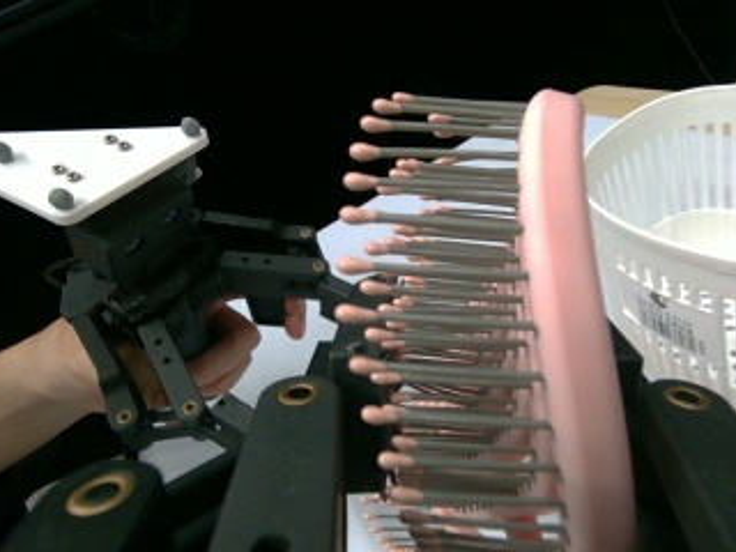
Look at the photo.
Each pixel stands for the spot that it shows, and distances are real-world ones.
d(the spot at pixel (681, 261), the spot at pixel (155, 185)): 20.5cm.
the spot at pixel (679, 339) distance from viewpoint: 19.1cm.
Euclidean distance the spot at pixel (626, 178) to the spot at pixel (721, 125): 5.0cm.
farther from viewpoint the spot at pixel (116, 228) vs the spot at pixel (721, 125): The spot at pixel (721, 125).
the spot at pixel (350, 385) depth (from camera): 8.1cm.
